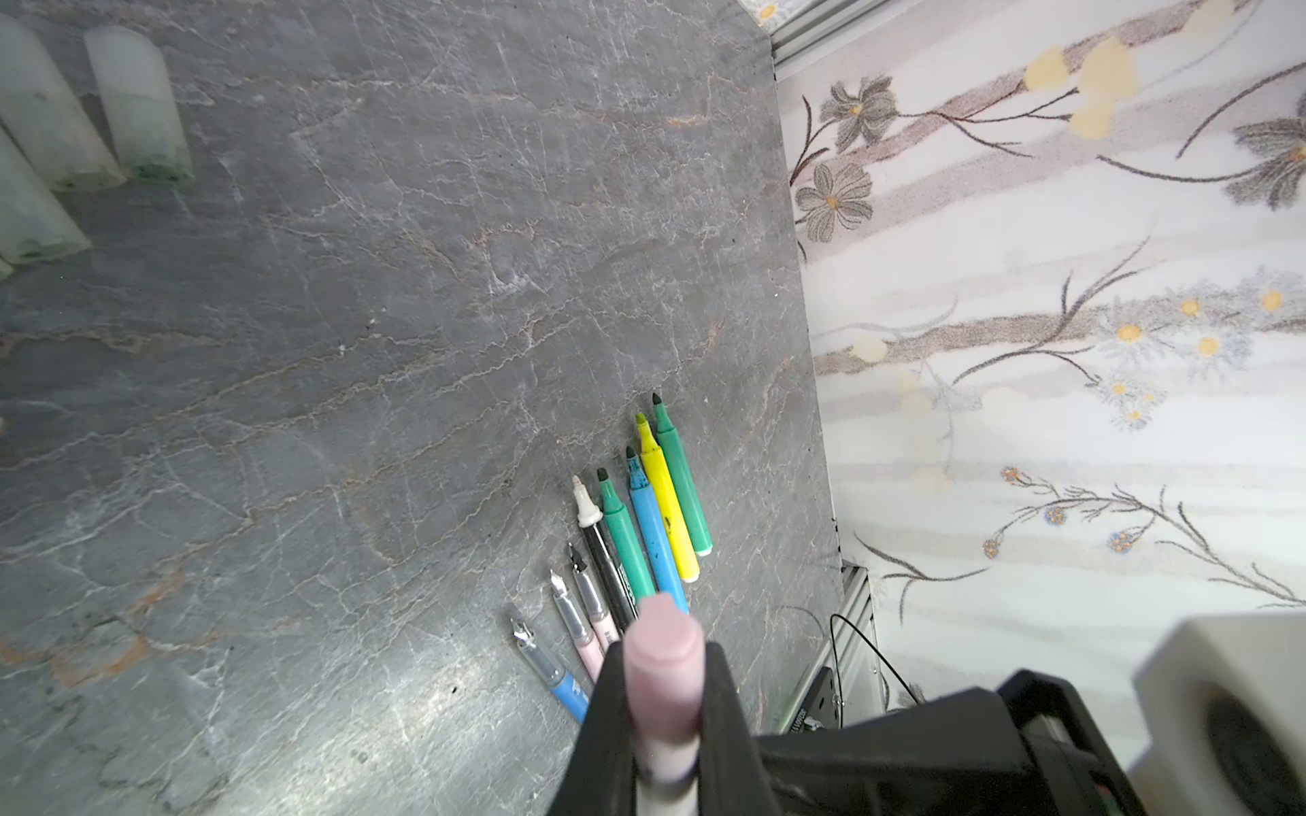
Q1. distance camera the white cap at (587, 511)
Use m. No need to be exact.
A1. 0.26 meters

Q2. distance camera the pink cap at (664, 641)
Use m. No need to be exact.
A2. 0.07 meters

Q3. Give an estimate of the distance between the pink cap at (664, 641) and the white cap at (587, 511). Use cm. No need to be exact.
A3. 20 centimeters

